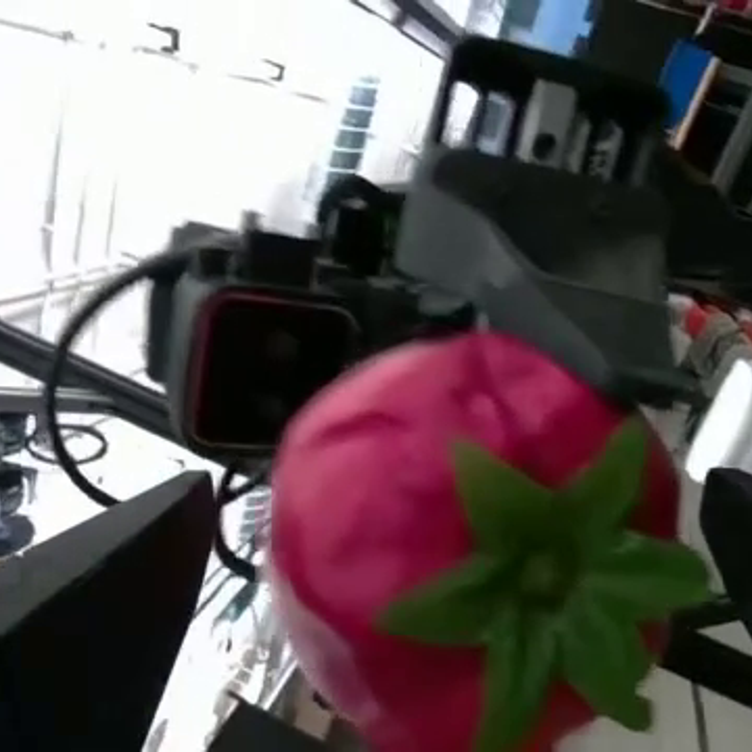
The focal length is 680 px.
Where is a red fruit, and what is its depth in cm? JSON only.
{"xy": [372, 533], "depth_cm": 8.9}
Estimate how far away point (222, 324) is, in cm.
17.9
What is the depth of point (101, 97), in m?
2.85
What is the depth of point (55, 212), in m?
2.85
